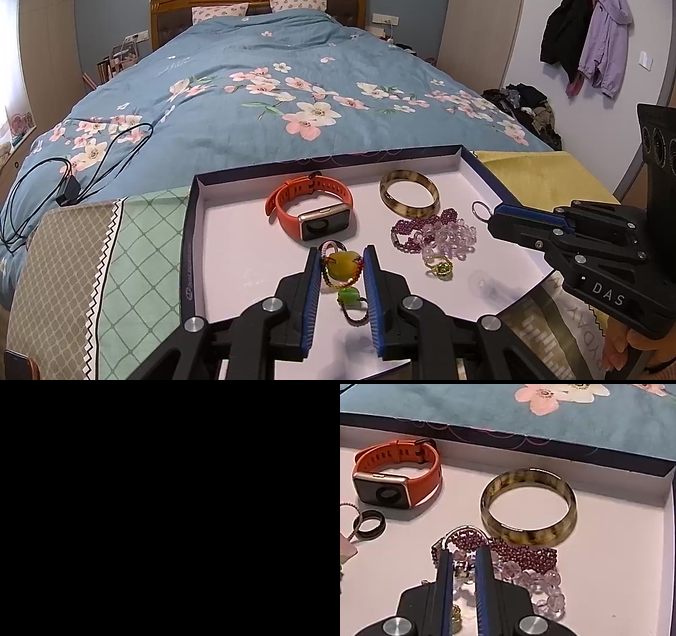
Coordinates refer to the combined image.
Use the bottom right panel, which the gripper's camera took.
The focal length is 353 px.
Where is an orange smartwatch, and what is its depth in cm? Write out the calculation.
Location: (397, 477)
Endpoints: (352, 479), (441, 471)
Apparent size = √((441 − 352)² + (479 − 471)²) = 89 px
Real size ≈ 6.3 cm
Distance = focal length × real size ÷ apparent size = 353 × 6.3 ÷ 89 = 25.0 cm
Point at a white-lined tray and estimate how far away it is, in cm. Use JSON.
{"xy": [631, 592], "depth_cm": 16.9}
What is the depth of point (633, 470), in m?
0.21
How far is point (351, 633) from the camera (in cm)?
17.1
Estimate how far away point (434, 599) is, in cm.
9.4
